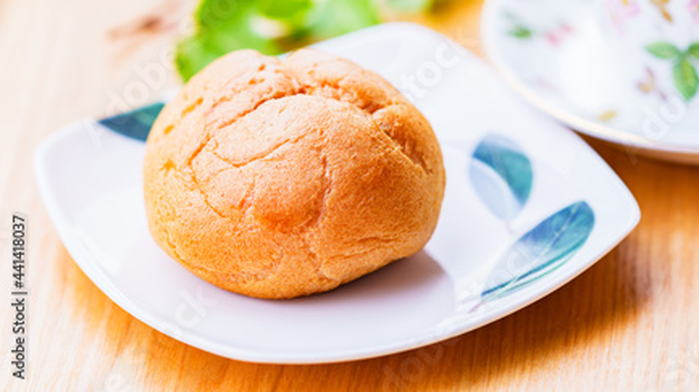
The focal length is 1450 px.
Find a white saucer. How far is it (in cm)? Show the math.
Pixel: (409, 300)
Edge pixels: (70, 252), (627, 194)
Apparent size = sqrt((627 - 70)^2 + (252 - 194)^2) = 560 px
Physical size: about 16.0 cm
Distance = focal length * physical size / apparent size = 1450 * 16.0 / 560 = 41.4 cm
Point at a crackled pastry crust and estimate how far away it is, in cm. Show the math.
Pixel: (289, 173)
Edge pixels: (144, 176), (444, 173)
Apparent size = sqrt((444 - 144)^2 + (176 - 173)^2) = 300 px
Physical size: about 8.0 cm
Distance = focal length * physical size / apparent size = 1450 * 8.0 / 300 = 38.7 cm
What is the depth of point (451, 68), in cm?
47.9
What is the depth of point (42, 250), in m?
0.430
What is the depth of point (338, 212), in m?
0.382
